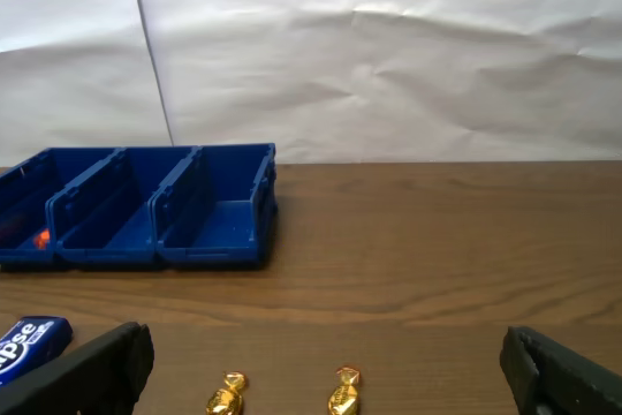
Query: Left of the end effector or right of it, where's the blue pack seen at column 10, row 348?
Result: Left
Query: What forward distance along the approach axis separates the fingertips from the blue pack seen at column 10, row 348?
Result: 4.6 inches
Query: From the wrist camera's point of view, how high or low is the blue pack seen at column 10, row 348 relative to the gripper's aim?
Result: 5.8 inches down
